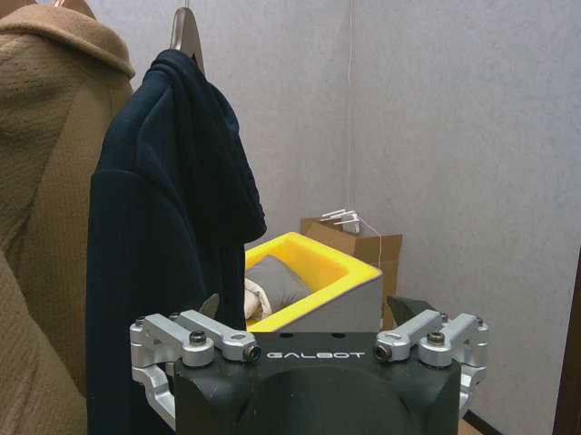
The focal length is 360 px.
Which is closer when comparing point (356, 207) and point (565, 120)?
point (565, 120)

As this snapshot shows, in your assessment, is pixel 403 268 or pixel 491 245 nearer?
pixel 491 245

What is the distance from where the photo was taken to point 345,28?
2.213 meters

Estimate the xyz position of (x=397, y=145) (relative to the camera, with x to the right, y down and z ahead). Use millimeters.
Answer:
(594, -401, 1904)

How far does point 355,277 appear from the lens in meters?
1.402

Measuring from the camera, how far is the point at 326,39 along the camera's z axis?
217.5cm

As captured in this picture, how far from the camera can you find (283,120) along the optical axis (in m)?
2.152

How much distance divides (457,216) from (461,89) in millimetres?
553

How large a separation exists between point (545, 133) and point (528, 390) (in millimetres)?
896

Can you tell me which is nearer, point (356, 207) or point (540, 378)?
point (540, 378)

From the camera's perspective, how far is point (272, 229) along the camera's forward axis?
7.279 ft

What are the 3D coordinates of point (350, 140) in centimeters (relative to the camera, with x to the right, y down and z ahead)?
(41.4, -51.0, 228.6)

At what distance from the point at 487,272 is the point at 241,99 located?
1.527 meters

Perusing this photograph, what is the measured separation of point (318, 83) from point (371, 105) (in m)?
0.369

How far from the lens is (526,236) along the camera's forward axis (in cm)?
130.1

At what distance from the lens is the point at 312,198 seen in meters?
2.309

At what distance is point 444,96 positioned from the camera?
5.261 ft
